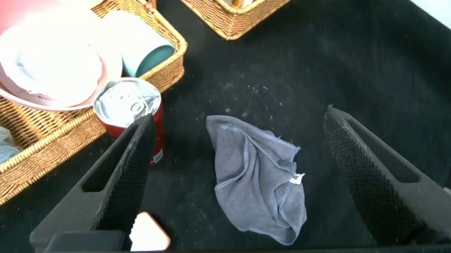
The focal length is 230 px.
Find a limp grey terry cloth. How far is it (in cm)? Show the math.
Location: (258, 189)
Endpoints: (252, 125), (262, 233)
Apparent size = √((262 − 252)² + (233 − 125)²) = 108 px
True size ≈ 15.2 cm
Depth = focal length × true size ÷ apparent size = 230 × 15.2 ÷ 108 = 32.4 cm
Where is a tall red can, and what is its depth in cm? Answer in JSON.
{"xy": [127, 100], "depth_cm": 20.4}
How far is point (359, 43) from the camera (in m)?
0.51
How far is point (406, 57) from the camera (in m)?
0.52
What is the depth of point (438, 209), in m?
0.07
